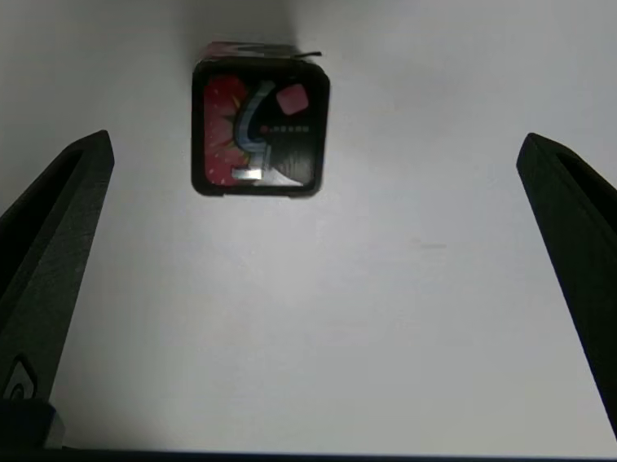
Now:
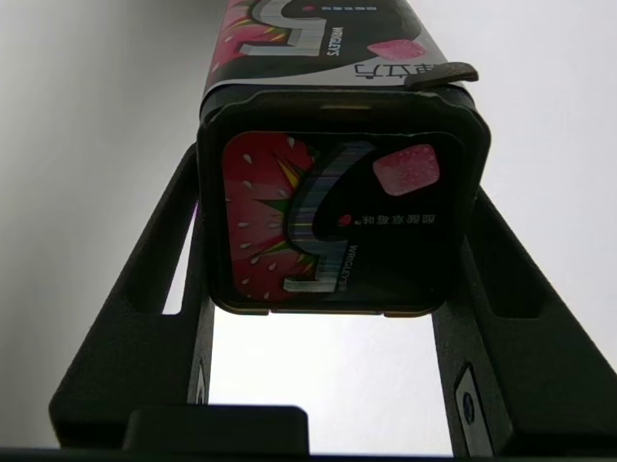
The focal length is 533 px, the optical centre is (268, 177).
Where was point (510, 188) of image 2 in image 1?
out of view
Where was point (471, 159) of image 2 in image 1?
on the gripper
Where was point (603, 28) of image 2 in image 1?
out of view
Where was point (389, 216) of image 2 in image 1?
on the gripper
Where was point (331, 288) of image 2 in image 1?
on the gripper
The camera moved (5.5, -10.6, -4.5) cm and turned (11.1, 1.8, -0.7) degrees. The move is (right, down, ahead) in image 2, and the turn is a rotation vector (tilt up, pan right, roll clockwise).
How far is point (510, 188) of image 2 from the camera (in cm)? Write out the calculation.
In image 1: out of view, so can't triangulate
Depth by eye ~ 30.8 cm
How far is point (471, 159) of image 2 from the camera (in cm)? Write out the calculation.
In image 1: it moves with the camera, so can't triangulate
Depth by eye ~ 9.2 cm
